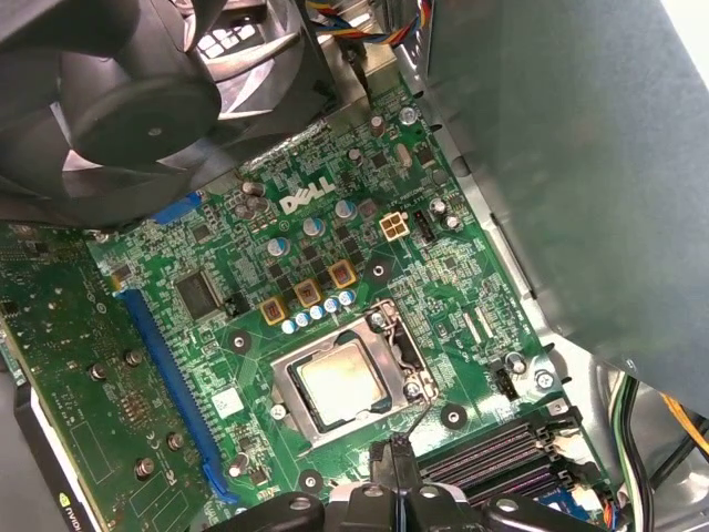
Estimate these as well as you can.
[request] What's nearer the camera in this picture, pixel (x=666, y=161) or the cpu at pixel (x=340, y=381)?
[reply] pixel (x=666, y=161)
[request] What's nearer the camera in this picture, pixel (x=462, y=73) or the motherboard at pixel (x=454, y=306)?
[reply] pixel (x=462, y=73)
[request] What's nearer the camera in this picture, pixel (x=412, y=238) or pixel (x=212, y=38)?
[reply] pixel (x=212, y=38)
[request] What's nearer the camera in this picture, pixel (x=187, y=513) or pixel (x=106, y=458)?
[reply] pixel (x=106, y=458)
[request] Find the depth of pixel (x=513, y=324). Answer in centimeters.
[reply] 19.6
